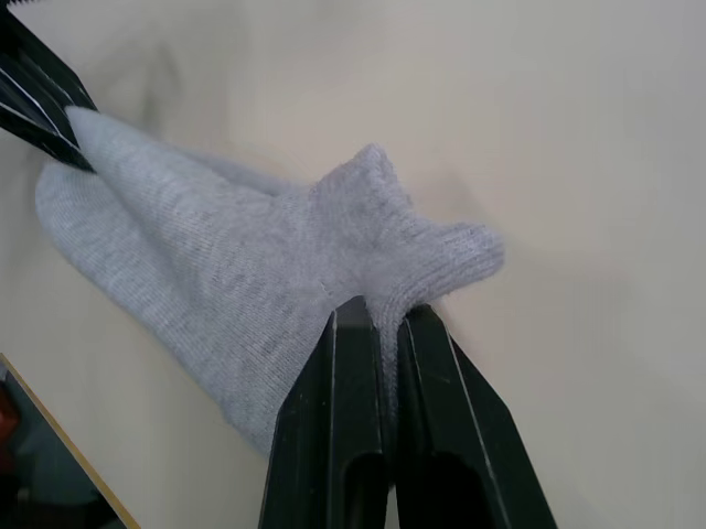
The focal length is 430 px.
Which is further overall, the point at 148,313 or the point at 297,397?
the point at 148,313

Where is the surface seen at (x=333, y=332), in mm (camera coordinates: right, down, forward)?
(-3, 12, 72)

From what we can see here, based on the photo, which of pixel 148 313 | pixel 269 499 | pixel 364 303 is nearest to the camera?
pixel 269 499

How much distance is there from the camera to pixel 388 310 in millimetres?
77

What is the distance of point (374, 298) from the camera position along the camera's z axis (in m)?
0.08

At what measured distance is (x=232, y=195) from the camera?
0.13m

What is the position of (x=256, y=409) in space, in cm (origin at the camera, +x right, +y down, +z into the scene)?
(-2.3, 3.5, 10.1)

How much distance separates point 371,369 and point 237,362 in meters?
0.05

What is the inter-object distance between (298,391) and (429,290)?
0.03 m

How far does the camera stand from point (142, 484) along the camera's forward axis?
13.1 cm

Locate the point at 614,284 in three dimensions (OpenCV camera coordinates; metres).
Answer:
(0.065, 0.006, 0.107)

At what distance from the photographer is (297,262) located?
0.11 m

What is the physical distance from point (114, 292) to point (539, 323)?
0.438ft

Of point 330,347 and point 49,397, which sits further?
point 49,397

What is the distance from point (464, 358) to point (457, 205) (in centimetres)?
6.3

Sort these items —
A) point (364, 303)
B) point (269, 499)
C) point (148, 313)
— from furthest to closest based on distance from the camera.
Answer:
point (148, 313) > point (364, 303) > point (269, 499)

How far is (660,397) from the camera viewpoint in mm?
94

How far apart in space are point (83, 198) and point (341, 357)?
146 millimetres

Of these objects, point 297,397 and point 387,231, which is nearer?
point 297,397

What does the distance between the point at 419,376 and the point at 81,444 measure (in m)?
0.15

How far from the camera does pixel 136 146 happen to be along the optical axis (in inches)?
5.77

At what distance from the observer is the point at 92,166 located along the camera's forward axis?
16.0cm

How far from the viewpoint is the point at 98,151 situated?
0.15 meters
